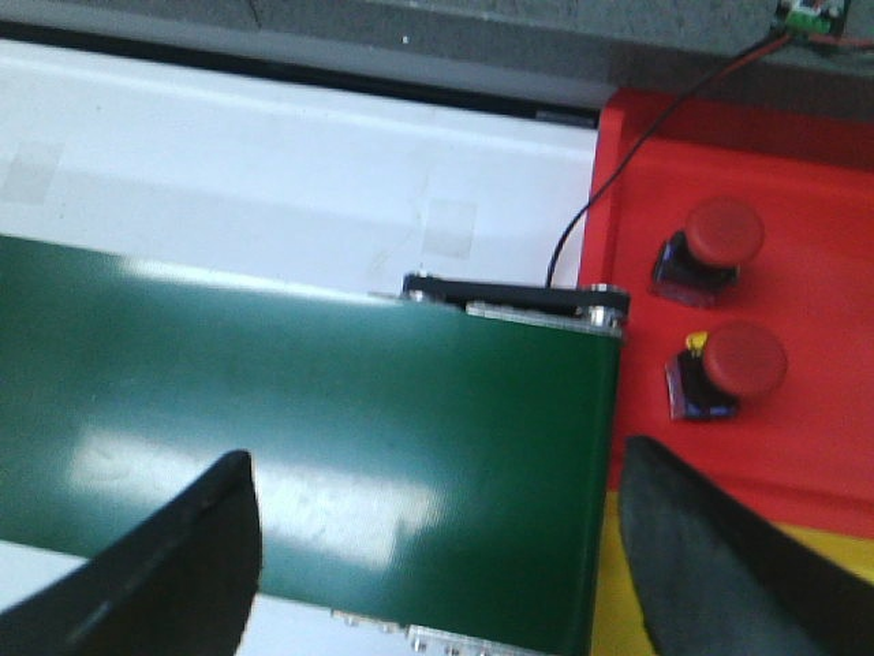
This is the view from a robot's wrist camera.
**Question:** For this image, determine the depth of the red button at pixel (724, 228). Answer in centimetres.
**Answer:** About 32.8 cm.

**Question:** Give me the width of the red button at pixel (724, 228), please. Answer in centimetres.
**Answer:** About 3.6 cm.

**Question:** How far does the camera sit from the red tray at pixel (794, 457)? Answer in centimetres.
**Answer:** The camera is 35.7 cm from the red tray at pixel (794, 457).

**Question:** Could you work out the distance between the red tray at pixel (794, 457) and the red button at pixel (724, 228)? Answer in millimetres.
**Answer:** Roughly 130 mm in a straight line.

